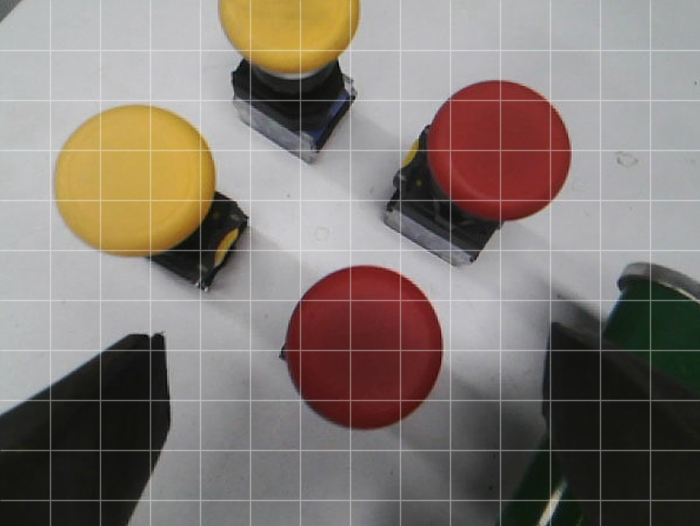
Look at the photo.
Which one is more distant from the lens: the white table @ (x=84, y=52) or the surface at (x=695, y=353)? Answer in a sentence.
Ranking the white table @ (x=84, y=52) and the surface at (x=695, y=353) by depth, the farther comes out as the white table @ (x=84, y=52).
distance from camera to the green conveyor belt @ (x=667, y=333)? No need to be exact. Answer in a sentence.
Seen from the camera, the green conveyor belt @ (x=667, y=333) lies at a depth of 151 mm.
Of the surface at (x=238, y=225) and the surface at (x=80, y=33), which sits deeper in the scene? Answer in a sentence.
Of the surface at (x=238, y=225) and the surface at (x=80, y=33), the more distant from the viewpoint is the surface at (x=80, y=33).
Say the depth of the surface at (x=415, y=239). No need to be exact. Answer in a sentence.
The surface at (x=415, y=239) lies at roughly 217 mm from the camera.
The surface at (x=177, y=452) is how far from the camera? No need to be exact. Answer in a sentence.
Looking through the camera, the surface at (x=177, y=452) is about 203 mm away.
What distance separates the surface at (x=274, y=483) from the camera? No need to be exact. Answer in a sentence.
The camera is separated from the surface at (x=274, y=483) by 204 mm.
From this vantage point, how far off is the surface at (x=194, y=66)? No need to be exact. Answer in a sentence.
Judging by eye, the surface at (x=194, y=66) is 227 mm from the camera.
